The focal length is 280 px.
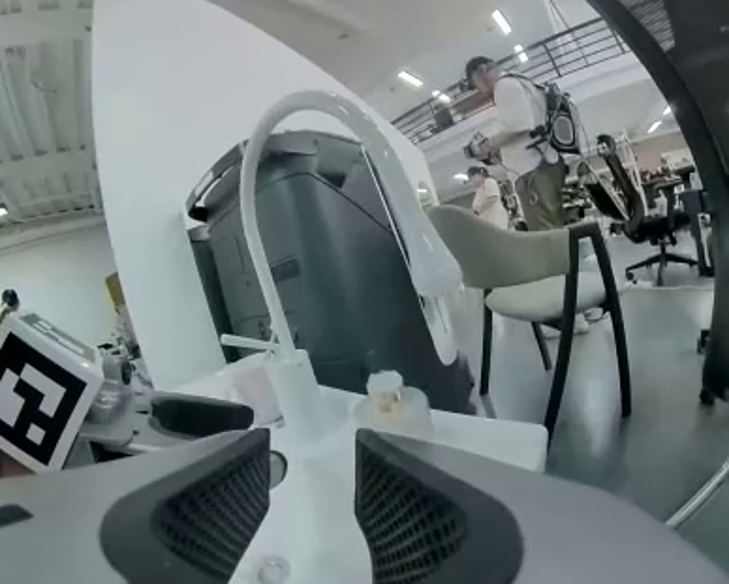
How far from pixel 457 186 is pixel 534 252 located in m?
5.062

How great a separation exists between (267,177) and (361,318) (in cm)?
40.3

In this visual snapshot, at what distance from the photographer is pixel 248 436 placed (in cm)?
9.2

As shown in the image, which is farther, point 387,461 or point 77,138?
point 77,138

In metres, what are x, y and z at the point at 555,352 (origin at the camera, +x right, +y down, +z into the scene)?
(0.981, 0.297, 1.349)

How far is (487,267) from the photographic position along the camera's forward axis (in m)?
0.782

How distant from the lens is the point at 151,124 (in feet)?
2.475

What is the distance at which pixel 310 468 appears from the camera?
0.897 ft

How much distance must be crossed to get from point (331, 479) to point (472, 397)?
42.93 inches

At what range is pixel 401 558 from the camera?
7.8cm

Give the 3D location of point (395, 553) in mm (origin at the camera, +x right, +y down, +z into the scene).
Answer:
(15, 92, 80)

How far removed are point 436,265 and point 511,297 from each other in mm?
861

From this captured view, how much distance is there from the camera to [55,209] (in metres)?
2.372

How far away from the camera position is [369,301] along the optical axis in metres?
0.695

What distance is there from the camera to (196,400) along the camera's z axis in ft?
0.677

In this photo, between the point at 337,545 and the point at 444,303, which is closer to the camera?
the point at 337,545

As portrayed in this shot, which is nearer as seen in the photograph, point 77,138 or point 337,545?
point 337,545

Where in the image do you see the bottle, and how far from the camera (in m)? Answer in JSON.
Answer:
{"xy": [387, 397], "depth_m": 0.230}
